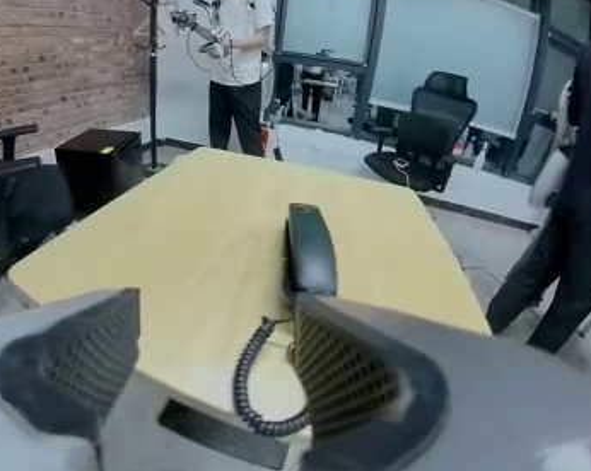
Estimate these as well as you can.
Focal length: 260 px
**Depth of pixel column 132, row 86 from the viewer, in metres? Round it.**
1.6 m

**What's the depth to pixel column 357, row 186, in metres? Round it.**
0.6 m

**Estimate how far pixel column 265, row 113 lies from pixel column 357, row 186 in the physical scene. Use metres. Round it.**
2.0 m

**Depth of pixel column 354, row 164 from the viewer, in metres? Round it.**
2.2 m

